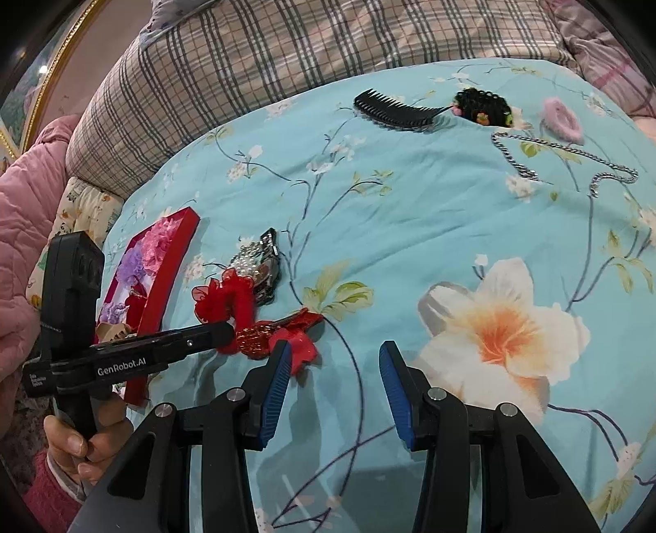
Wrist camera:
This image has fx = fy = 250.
distance between the spot at (440, 169) and the black comb at (393, 110): 12.9 cm.
farther target (the spot at (425, 191), the black comb at (393, 110)): The black comb at (393, 110).
greater camera distance (the spot at (440, 169), the spot at (283, 430)): The spot at (440, 169).
deeper object, the bow clip at (283, 332) vs the black hair clip at (484, 107): The black hair clip.
camera depth of the spot at (191, 150): 42.3 cm.
distance the black hair clip at (484, 107) to the bow clip at (283, 332): 28.4 cm.
direct distance the spot at (324, 304)–the spot at (381, 221): 7.5 cm.
closer to viewer the spot at (404, 349) vs the spot at (324, 304): The spot at (404, 349).
